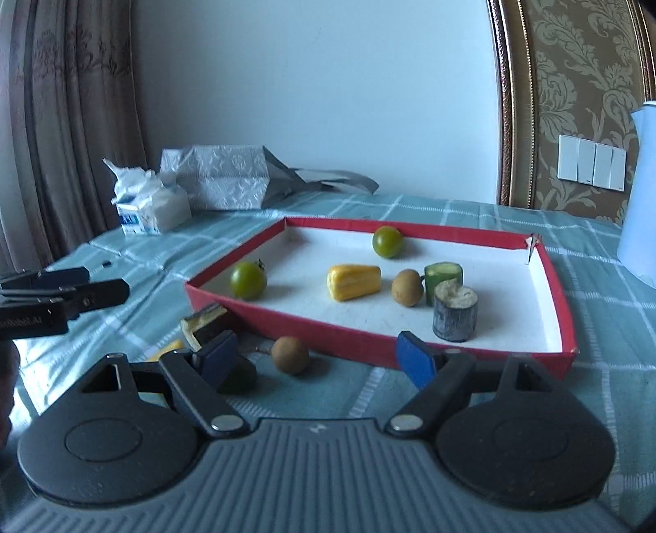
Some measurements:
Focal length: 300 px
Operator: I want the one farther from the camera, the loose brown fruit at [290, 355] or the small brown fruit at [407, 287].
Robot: The small brown fruit is farther.
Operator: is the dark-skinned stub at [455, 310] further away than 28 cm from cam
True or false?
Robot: False.
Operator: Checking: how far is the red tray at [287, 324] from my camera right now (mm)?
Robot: 212 mm from the camera.
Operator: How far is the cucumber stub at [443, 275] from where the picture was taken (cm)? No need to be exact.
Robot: That's 23 cm.
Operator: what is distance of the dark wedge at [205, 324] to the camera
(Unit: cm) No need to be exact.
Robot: The camera is 22 cm from the dark wedge at [205, 324].
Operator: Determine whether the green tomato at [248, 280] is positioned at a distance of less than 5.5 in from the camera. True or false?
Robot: False.
